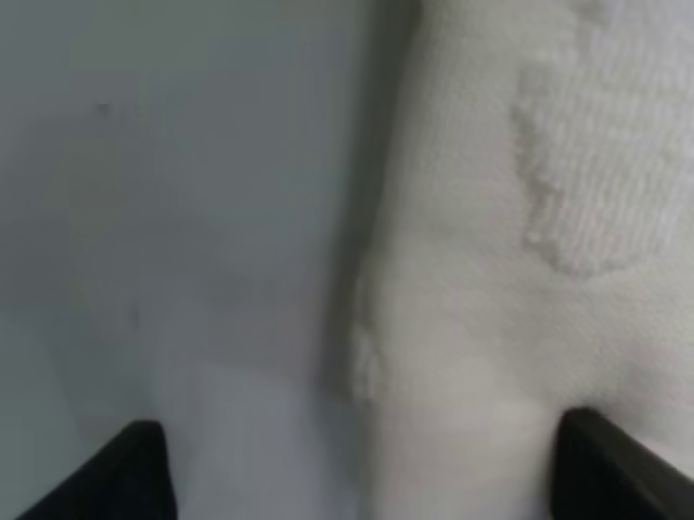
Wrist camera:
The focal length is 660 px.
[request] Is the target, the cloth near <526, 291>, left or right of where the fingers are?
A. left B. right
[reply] B
